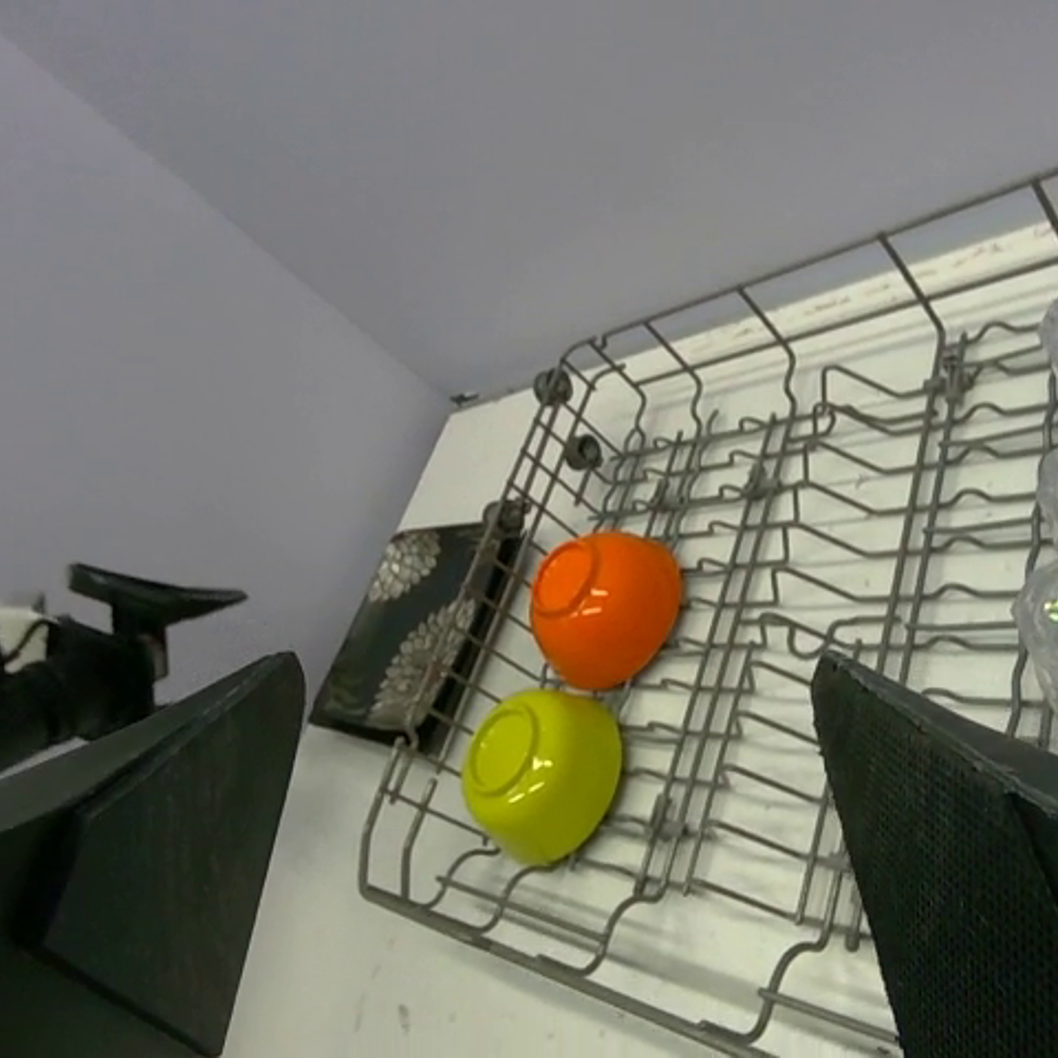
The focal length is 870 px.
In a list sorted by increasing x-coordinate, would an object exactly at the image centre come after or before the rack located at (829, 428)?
before
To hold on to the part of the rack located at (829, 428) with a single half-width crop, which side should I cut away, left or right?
left
